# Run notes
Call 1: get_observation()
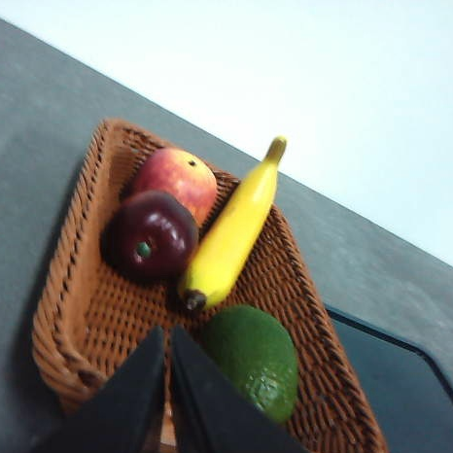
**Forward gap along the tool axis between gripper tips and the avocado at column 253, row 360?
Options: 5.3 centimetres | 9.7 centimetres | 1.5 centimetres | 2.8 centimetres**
9.7 centimetres

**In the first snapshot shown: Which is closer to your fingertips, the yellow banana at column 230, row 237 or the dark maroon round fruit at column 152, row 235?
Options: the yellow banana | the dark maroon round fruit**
the dark maroon round fruit

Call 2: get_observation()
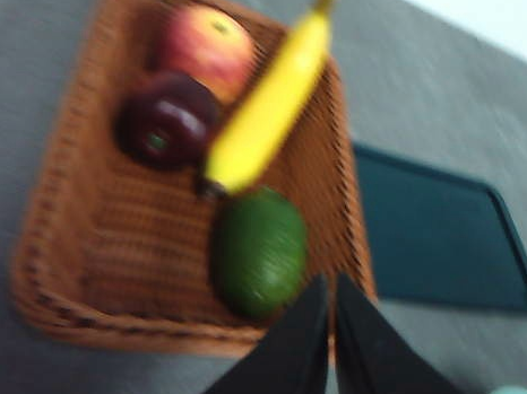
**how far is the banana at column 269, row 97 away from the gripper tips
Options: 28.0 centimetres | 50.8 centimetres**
28.0 centimetres

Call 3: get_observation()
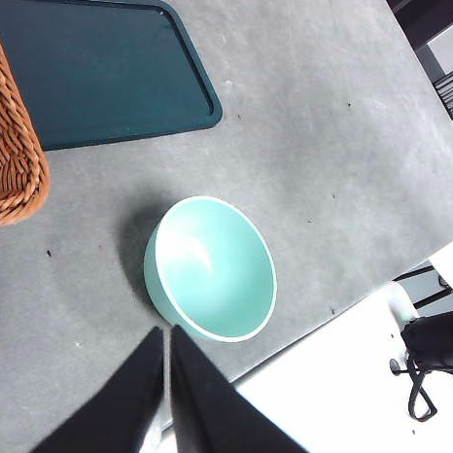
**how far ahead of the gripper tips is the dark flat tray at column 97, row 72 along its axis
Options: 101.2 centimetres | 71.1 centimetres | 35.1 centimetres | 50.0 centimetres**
35.1 centimetres

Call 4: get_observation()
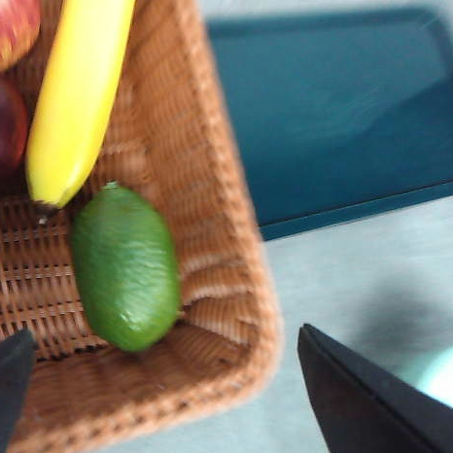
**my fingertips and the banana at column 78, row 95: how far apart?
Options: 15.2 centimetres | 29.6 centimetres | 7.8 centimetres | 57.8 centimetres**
15.2 centimetres

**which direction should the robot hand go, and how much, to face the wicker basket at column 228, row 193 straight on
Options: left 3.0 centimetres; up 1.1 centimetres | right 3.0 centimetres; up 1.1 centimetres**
right 3.0 centimetres; up 1.1 centimetres

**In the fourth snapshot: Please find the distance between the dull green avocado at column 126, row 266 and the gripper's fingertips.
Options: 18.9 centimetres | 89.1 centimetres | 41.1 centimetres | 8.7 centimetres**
8.7 centimetres

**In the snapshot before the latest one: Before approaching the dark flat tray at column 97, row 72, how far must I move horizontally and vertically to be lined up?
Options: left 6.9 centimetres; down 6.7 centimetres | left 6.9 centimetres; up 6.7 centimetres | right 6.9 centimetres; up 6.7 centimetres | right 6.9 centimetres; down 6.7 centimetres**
left 6.9 centimetres; up 6.7 centimetres

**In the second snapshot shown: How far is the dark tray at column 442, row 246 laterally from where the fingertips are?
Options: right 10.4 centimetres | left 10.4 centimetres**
right 10.4 centimetres

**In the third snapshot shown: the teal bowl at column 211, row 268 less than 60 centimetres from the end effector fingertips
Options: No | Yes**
Yes

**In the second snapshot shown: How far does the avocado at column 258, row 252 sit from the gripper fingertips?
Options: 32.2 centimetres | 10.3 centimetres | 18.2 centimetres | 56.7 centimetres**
18.2 centimetres

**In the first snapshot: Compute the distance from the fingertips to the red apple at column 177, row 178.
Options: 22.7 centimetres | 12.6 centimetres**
22.7 centimetres

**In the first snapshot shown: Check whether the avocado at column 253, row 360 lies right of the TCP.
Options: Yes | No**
Yes

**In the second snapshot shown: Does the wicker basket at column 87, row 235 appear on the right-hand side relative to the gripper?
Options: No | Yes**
No

